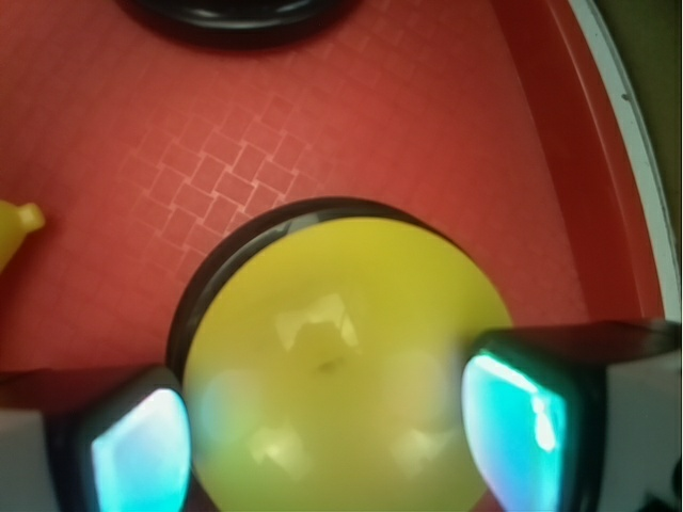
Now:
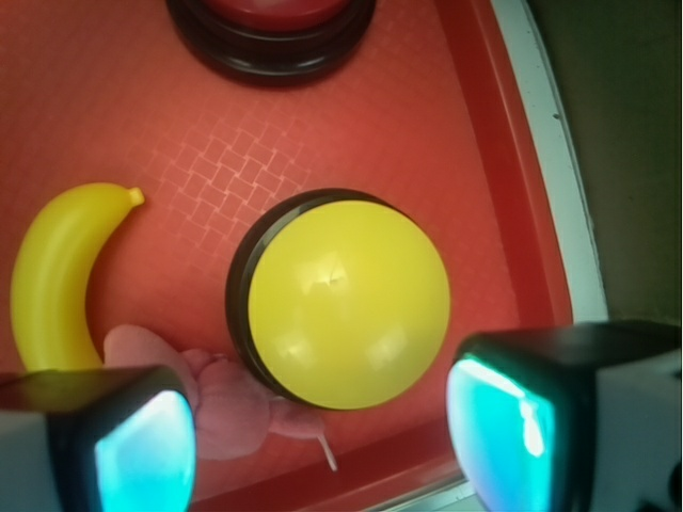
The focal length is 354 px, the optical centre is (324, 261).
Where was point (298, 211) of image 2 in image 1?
[270, 237]
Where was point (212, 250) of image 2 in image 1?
[151, 294]
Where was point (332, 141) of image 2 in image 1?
[329, 127]
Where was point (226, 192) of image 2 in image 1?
[172, 207]
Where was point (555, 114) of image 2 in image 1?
[624, 95]
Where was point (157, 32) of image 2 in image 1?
out of view
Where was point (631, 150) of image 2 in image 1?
out of view
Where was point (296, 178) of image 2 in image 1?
[276, 183]
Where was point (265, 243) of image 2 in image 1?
[213, 293]
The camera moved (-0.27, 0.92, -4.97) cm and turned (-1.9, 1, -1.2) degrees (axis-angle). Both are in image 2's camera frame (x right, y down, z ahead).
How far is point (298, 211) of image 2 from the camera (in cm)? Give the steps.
Match in image 1: (270, 237)
Lens distortion: small
With the camera's turn undone = (270, 237) rotated by (1.9, -1, 1.2) degrees = (264, 224)
Shift in x = 264 - 298 = -34 px
Pixels from centre = 264 - 324 = -60 px
Depth = (focal length * move right - pixels from centre * move ahead) / shift = (354 * (-0.27) - (-60) * (-4.97)) / (-34) = (-95.58 - 298.2) / (-34) = -393.78 / (-34) = 11.6 cm
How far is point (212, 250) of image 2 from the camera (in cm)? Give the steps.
Match in image 1: (151, 294)
Lens distortion: small
With the camera's turn undone = (151, 294) rotated by (1.9, -1, 1.2) degrees = (143, 279)
Shift in x = 143 - 212 = -69 px
Pixels from centre = 143 - 324 = -181 px
Depth = (focal length * move right - pixels from centre * move ahead) / shift = (354 * (-0.27) - (-181) * (-4.97)) / (-69) = (-95.58 - 899.57) / (-69) = -995.15 / (-69) = 14.4 cm
